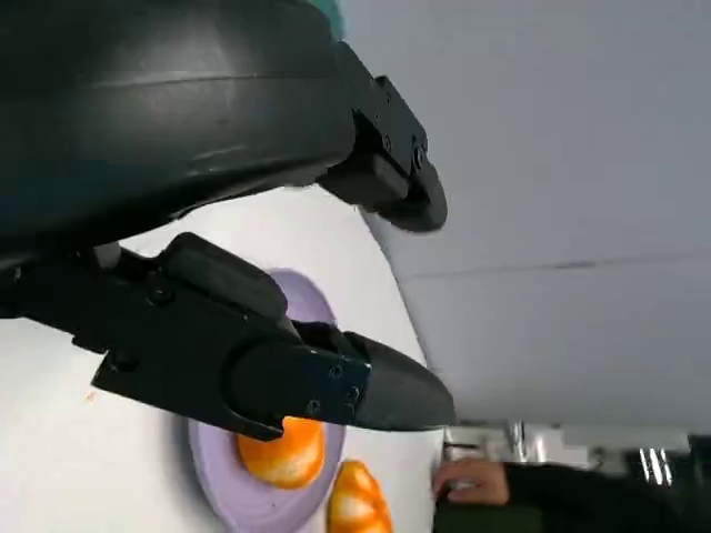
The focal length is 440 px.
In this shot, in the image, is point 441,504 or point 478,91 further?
point 441,504

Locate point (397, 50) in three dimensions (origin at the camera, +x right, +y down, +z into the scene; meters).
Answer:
(0.034, -0.209, 0.417)

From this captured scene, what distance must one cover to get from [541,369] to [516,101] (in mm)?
404

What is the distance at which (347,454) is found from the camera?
1.360 ft

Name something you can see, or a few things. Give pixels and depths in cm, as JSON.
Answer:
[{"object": "plate", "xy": [223, 483], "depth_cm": 26.7}]

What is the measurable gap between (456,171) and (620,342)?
0.329 metres

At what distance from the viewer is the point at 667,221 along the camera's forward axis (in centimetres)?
45.5

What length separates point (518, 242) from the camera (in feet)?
1.704

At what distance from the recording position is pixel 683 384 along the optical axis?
0.598 m

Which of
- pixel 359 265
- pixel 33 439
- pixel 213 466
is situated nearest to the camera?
pixel 33 439

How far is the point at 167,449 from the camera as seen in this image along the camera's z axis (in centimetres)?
25.1

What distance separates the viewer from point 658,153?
0.414 meters

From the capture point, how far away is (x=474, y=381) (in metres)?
0.700

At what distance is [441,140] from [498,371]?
0.381m

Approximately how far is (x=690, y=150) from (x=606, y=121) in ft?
0.275

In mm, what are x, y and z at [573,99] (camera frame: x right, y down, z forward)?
(196, -157, 401)

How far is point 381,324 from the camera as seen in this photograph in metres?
0.558

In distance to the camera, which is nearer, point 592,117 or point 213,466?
point 213,466
